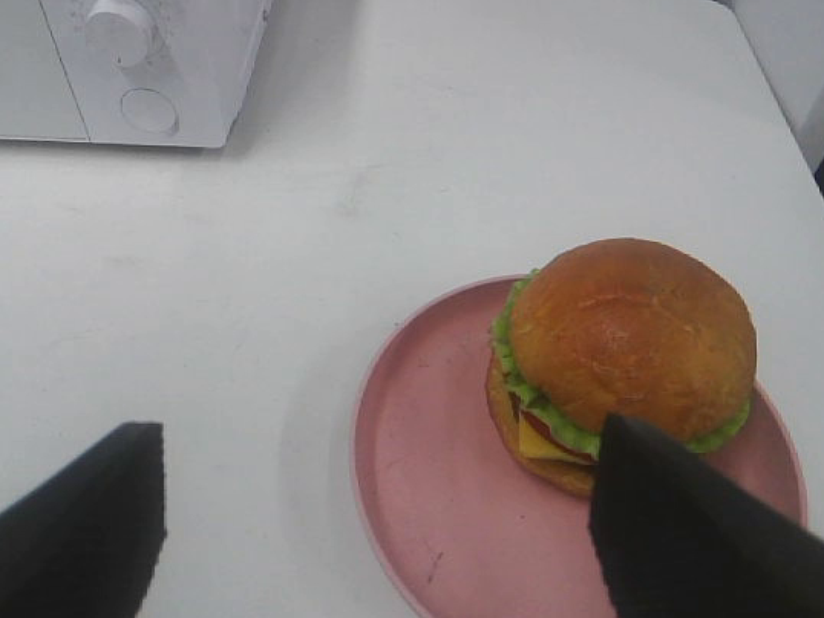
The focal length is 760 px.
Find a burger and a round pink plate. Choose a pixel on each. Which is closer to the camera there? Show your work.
Burger: pixel (625, 349), depth ~ 31.1 cm
Round pink plate: pixel (441, 520), depth ~ 36.3 cm
Depths: 31.1 < 36.3
Closer to the camera: burger
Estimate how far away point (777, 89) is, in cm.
59.3
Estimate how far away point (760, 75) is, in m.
0.608
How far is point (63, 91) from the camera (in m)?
0.494
